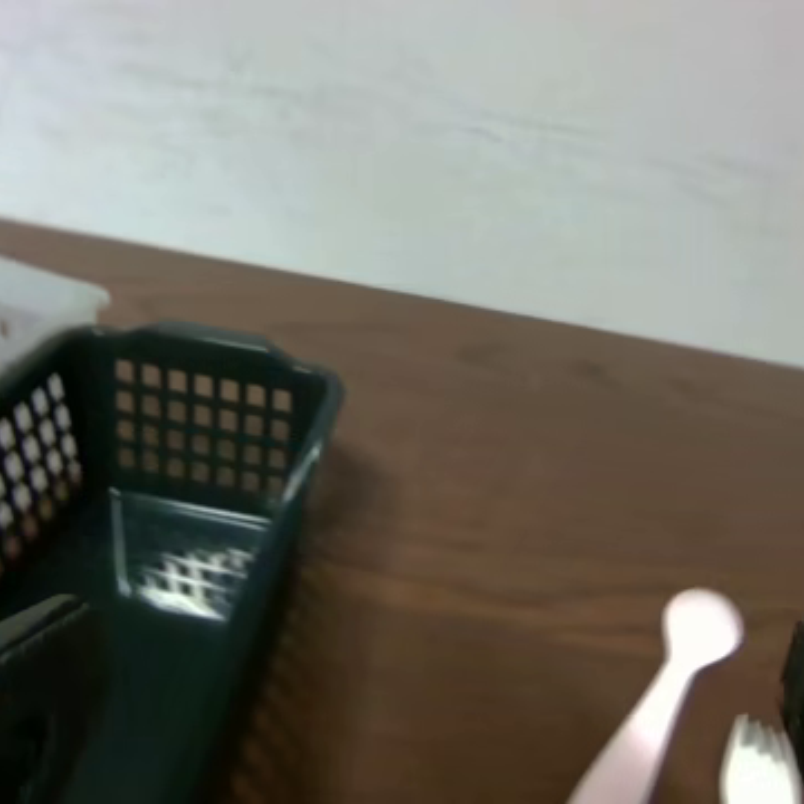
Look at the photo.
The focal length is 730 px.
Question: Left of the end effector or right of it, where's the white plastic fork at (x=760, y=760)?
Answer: Right

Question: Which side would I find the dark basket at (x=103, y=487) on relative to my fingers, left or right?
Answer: Left

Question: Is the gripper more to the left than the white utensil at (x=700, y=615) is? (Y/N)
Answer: Y

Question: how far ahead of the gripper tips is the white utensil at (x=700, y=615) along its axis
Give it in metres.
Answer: About 0.201 m

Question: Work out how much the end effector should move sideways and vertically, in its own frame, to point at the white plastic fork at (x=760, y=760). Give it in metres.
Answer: Right 0.124 m, then down 0.171 m

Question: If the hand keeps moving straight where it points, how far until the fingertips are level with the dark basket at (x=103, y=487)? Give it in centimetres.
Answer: About 22.7 cm

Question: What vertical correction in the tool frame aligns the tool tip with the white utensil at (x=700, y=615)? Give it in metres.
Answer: Down 0.167 m

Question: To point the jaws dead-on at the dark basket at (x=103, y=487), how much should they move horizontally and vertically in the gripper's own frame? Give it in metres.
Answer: Left 0.163 m, then down 0.113 m

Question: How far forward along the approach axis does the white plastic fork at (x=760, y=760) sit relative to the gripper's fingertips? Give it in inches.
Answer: About 4.9 in

